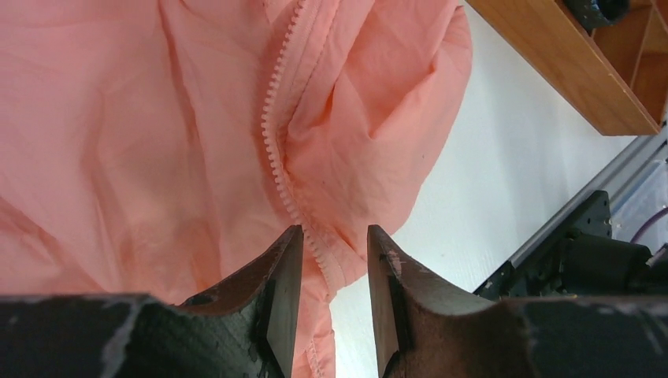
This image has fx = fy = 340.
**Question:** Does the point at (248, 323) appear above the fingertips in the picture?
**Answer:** no

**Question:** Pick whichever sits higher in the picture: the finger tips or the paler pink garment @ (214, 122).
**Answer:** the paler pink garment @ (214, 122)

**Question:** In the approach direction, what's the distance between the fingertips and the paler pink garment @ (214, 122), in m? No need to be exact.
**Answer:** 0.04

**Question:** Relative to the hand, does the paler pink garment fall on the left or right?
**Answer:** left

